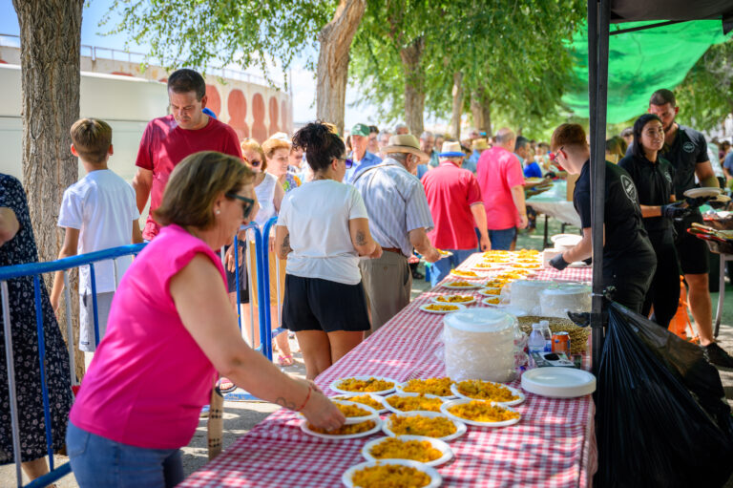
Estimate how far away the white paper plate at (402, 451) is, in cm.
208.8
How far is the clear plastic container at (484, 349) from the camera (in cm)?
275.8
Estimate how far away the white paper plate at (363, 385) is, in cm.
274.1
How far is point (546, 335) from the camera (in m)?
3.195
